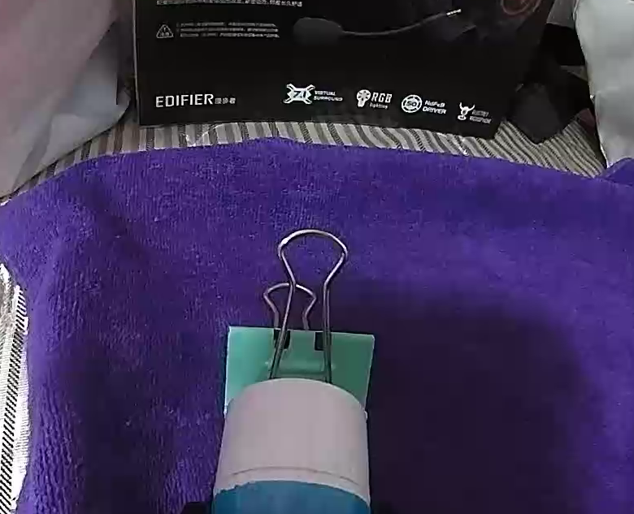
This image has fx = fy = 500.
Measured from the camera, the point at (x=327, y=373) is 13.2 centimetres away.
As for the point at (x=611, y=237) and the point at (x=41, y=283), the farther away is the point at (x=611, y=237).
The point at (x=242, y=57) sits 22.8 centimetres from the camera.
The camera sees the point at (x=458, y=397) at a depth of 15.4 centimetres.
